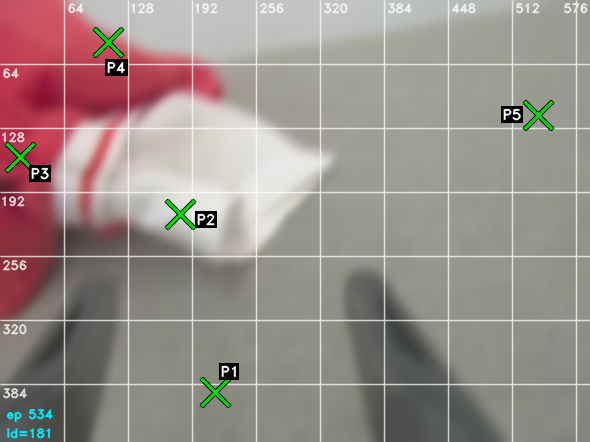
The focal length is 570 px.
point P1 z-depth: 20.3 cm.
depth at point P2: 20.6 cm.
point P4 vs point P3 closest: Point P3.
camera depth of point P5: 31.8 cm.
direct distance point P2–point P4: 9.3 cm.
